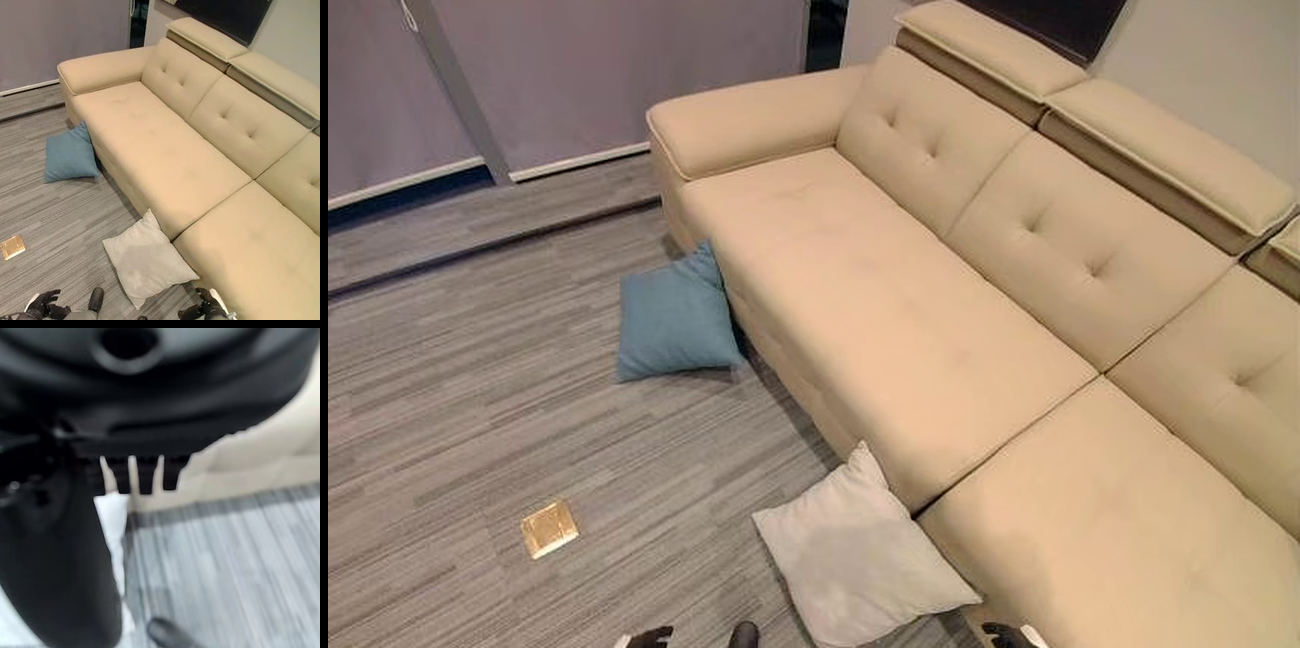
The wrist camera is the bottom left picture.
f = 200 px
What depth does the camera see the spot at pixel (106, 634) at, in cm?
8.2cm.
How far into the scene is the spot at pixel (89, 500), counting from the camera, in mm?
65mm.
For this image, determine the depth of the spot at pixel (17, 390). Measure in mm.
42mm.
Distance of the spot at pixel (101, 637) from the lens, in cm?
8.0cm.
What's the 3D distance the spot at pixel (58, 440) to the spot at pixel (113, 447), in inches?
0.6in.
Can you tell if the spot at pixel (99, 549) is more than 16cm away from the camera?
No.
